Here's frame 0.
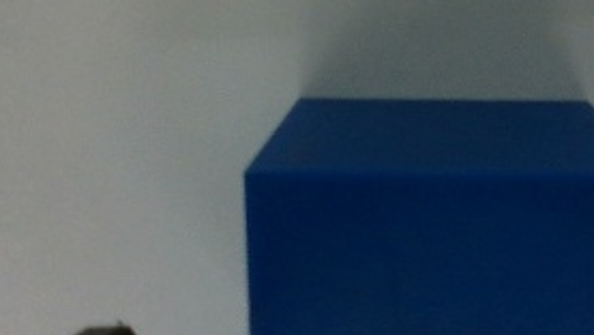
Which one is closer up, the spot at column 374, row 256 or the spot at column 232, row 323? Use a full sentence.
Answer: The spot at column 374, row 256 and the spot at column 232, row 323 differ in depth, and the closer of them is the spot at column 374, row 256.
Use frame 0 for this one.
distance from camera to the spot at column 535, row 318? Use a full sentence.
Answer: Judging by eye, the spot at column 535, row 318 is 12.4 centimetres from the camera.
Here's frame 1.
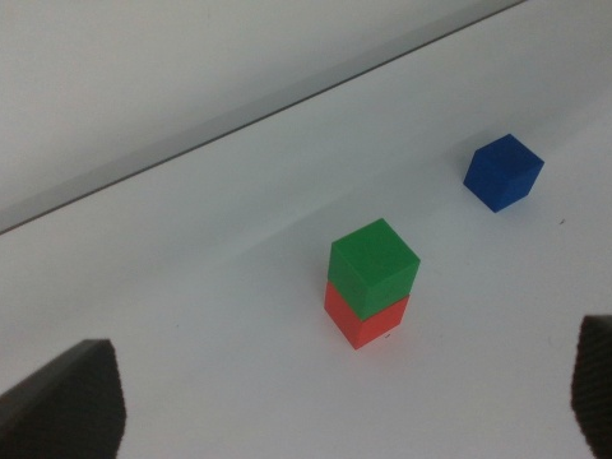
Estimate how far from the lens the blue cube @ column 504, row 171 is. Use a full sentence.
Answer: The estimated depth of the blue cube @ column 504, row 171 from the camera is 57.4 centimetres.
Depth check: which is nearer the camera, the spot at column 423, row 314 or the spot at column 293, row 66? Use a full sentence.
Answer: Of the spot at column 423, row 314 and the spot at column 293, row 66, the shallower in depth is the spot at column 423, row 314.
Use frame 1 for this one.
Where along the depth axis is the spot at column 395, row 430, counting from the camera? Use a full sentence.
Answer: The depth of the spot at column 395, row 430 is 45.8 centimetres.
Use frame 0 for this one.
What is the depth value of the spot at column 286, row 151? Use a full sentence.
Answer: The distance between the camera and the spot at column 286, row 151 comes out to 13.3 centimetres.
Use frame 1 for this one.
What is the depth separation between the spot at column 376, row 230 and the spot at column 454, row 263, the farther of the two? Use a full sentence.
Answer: Along the viewing axis, the spot at column 454, row 263 lies beyond the spot at column 376, row 230 by 12.1 centimetres.
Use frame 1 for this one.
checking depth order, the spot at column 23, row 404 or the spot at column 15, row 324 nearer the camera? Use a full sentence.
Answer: Weighing the spot at column 23, row 404 against the spot at column 15, row 324 for camera distance, the nearer is the spot at column 23, row 404.
